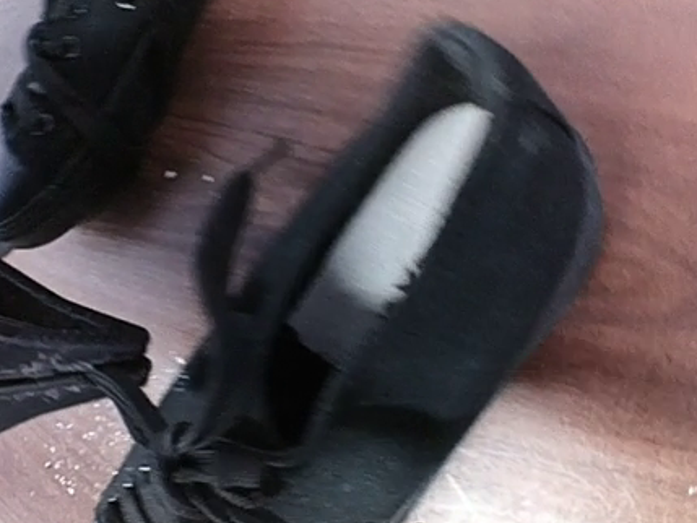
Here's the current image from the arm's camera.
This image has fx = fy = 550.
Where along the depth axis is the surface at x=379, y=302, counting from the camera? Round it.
0.11 m.
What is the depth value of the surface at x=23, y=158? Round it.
0.20 m.
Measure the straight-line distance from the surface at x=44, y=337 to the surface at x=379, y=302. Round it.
0.09 m.
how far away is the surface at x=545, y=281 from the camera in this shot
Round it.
0.11 m.
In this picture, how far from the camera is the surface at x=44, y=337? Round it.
0.13 m.
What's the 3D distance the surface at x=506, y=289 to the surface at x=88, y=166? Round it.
0.17 m.
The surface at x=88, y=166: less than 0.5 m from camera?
Yes.
